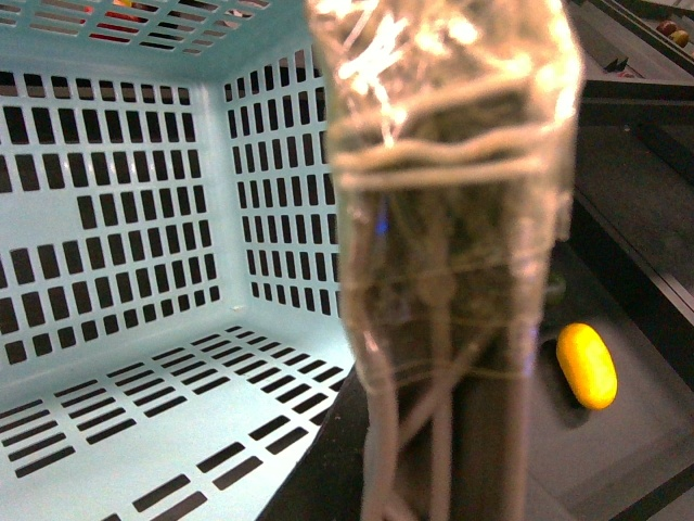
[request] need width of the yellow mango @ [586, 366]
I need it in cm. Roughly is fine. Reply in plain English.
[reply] Edge to edge, the yellow mango @ [586, 366] spans 7 cm.
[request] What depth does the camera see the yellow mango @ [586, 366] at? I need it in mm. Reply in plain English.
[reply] The estimated depth of the yellow mango @ [586, 366] from the camera is 626 mm.
